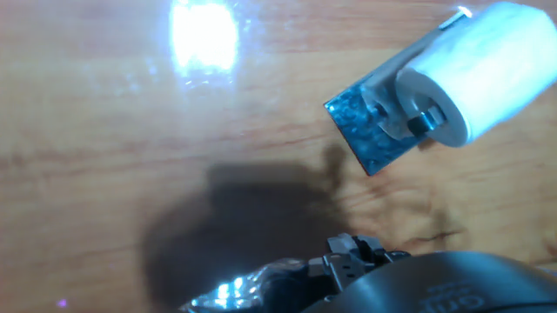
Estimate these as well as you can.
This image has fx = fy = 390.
**Question:** Roughly how far is the surface at (363,178) from the roll @ (487,70) in the actual scene? Tell me briefly.
**Answer:** Straight-line distance, the surface at (363,178) to the roll @ (487,70): 6.6 in.

